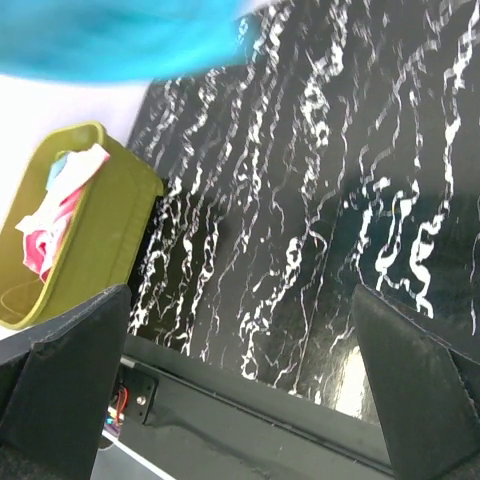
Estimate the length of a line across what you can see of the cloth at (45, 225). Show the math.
True span ~ 22.5 cm
Opposite edges: (25, 265), (82, 152)
Span in the image = sqrt((82 - 25)**2 + (265 - 152)**2) = 127 px
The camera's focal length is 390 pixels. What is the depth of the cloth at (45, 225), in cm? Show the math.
Distance from the camera = focal length * true span / span in the image = 390 * 22.5 / 127 = 69.1 cm
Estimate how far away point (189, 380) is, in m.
0.590
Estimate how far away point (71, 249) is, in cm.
62.0
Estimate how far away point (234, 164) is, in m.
0.692
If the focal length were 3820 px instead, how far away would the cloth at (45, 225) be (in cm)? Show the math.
Distance from the camera = focal length * true span / span in the image = 3820 * 22.5 / 127 = 676.8 cm
